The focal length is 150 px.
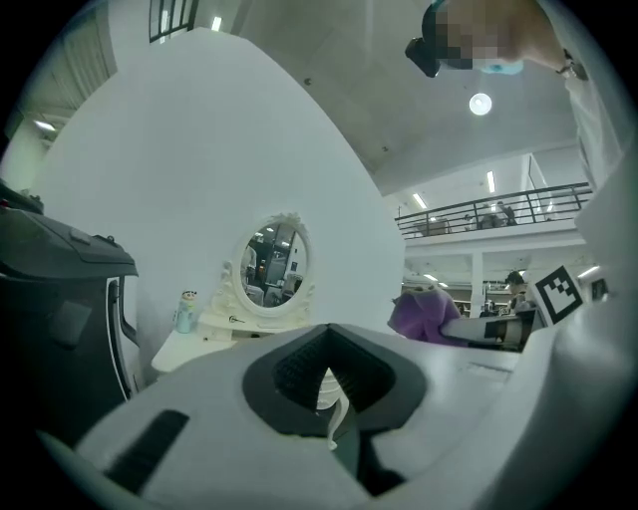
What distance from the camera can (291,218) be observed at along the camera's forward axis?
1003 mm

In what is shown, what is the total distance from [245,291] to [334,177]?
119.1 cm

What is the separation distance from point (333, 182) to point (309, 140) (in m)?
0.446

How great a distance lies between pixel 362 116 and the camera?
131.27 inches

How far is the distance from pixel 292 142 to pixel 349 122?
4.092 m

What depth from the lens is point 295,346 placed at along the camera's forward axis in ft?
0.253

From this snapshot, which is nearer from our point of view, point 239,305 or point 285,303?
point 239,305

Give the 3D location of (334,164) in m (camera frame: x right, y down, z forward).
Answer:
(0.115, -0.852, 1.326)

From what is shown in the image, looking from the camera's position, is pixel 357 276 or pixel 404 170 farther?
pixel 404 170

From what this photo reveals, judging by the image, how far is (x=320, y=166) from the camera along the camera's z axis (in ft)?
4.002

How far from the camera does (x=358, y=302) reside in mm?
1374

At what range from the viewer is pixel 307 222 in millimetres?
1104

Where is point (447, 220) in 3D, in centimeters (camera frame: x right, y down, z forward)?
(325.6, -85.7, 324.5)

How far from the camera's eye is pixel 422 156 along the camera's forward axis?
3.681 m

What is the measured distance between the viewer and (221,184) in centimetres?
77.1

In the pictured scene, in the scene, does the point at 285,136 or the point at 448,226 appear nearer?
the point at 285,136

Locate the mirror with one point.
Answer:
[273,261]

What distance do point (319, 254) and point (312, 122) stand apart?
1.312 m
